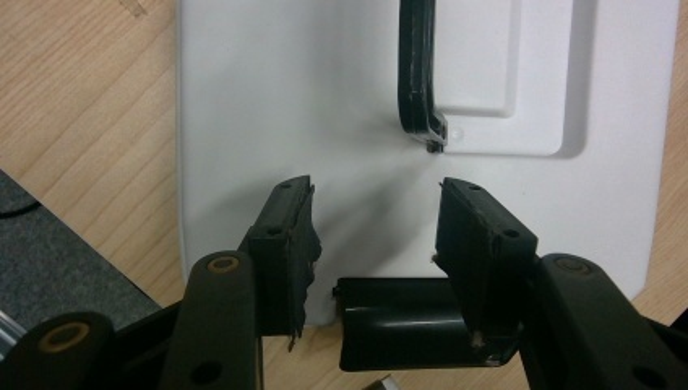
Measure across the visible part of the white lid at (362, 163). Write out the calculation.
True size ≈ 18.1 cm
Opposite edges: (179, 163), (661, 163)
Size in pixels = 661 - 179 = 482 px
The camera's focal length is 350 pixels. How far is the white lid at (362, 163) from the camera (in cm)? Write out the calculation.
Depth = focal length · true size / size in pixels = 350 · 18.1 / 482 = 13.1 cm
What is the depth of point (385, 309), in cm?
12.1
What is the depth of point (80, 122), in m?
0.140
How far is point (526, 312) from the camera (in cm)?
7.3
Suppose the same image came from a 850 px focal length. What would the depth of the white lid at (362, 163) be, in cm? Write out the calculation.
Depth = focal length · true size / size in pixels = 850 · 18.1 / 482 = 31.9 cm
